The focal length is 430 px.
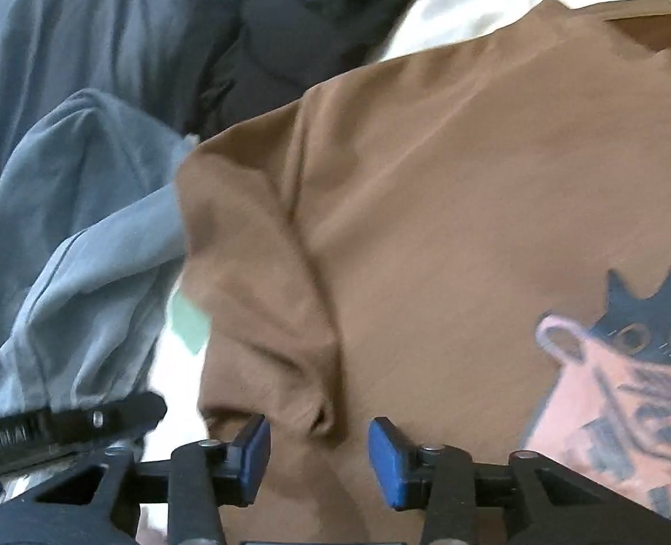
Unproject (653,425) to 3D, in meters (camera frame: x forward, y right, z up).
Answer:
(0.100, 0.101, -0.044)

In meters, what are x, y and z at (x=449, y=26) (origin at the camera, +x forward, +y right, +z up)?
(0.267, 0.081, 0.182)

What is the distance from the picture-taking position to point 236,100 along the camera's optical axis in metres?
0.357

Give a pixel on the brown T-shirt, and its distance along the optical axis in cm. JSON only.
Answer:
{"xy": [446, 176], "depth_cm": 20.9}

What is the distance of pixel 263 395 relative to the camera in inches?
7.46

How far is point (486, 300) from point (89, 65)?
476 mm

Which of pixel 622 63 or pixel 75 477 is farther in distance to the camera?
pixel 622 63

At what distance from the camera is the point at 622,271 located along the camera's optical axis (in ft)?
0.436

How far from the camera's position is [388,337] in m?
0.183

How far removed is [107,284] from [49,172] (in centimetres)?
17.4

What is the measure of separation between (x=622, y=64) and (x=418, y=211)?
0.146m

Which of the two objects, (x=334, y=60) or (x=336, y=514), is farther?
(x=334, y=60)

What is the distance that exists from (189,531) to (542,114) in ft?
0.733

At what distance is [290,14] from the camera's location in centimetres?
30.5

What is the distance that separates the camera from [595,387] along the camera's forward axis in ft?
0.393

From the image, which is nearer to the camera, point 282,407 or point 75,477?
point 75,477

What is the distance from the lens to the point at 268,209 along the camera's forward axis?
24.3 cm

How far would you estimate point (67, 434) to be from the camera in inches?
6.68
